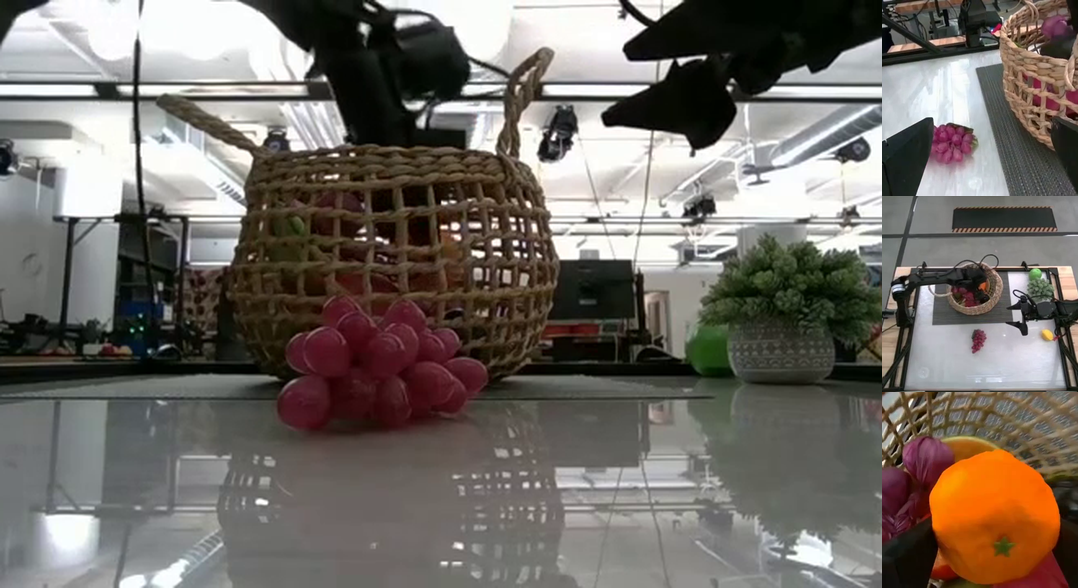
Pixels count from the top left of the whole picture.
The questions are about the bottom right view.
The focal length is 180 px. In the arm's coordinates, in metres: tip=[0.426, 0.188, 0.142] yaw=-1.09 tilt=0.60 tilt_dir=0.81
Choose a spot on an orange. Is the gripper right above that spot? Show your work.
Orange: pixel (994, 516)
Spot straight below the gripper: (994, 522)
Offset right in the picture: about 0.004 m
Offset up in the picture: about 0.001 m
Picture right, in the arm's axes = (cos(yaw), sin(yaw)) = (cos(-1.09), sin(-1.09)) = (0.462, -0.887)
Picture up, in the arm's axes = (-sin(yaw), cos(yaw)) = (0.887, 0.462)
Move = offset right * picture right + offset up * picture up = 0.004 * (0.462, -0.887) + 0.001 * (0.887, 0.462) = (0.003, -0.003) m
Target = tip + move = (0.426, 0.188) + (0.003, -0.003) = (0.429, 0.185) m
Distance to move = sqrt(0.003^2 + (-0.003)^2) = 0.004 m
Lined up (within 0.02 m)? 0.004 < 0.02, so yes
